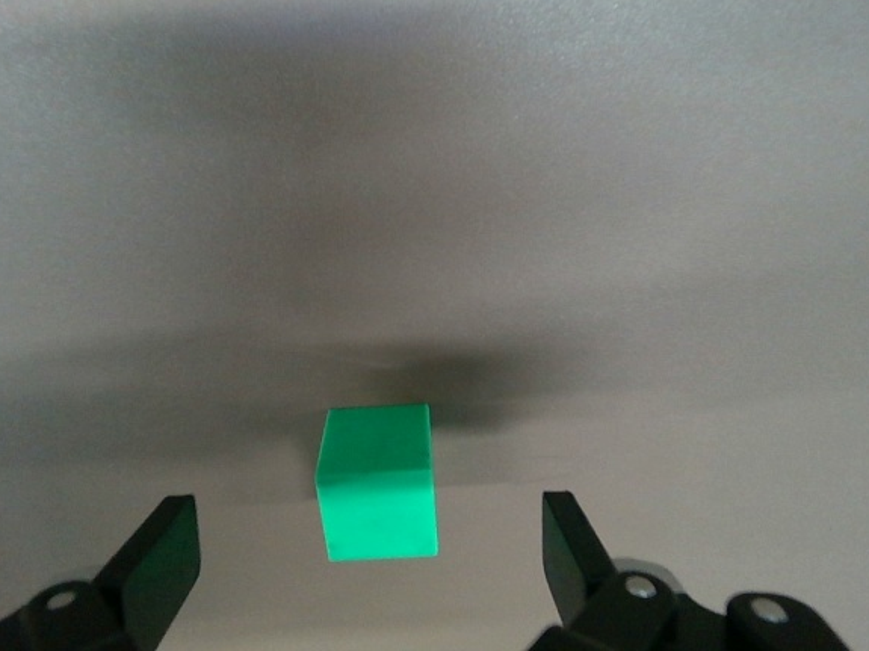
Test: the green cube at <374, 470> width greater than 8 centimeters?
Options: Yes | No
No
